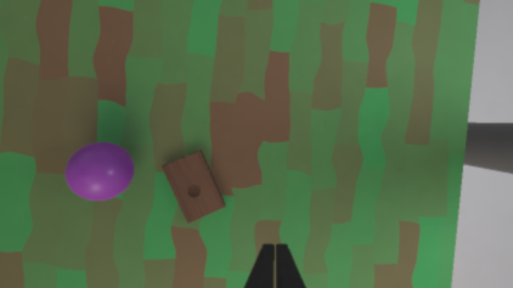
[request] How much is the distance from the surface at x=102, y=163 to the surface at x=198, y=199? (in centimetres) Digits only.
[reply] 10.1
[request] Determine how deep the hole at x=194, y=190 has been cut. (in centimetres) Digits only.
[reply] 0.4
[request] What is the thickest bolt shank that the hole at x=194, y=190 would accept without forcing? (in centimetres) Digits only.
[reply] 1.4
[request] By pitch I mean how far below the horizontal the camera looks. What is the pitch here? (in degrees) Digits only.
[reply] 84
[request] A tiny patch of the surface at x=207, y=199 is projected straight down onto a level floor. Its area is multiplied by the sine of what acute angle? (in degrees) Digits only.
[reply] 89
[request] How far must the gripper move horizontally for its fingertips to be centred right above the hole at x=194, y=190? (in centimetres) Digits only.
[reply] 7.0
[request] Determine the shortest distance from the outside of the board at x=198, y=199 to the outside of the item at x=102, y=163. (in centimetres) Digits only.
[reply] 2.6
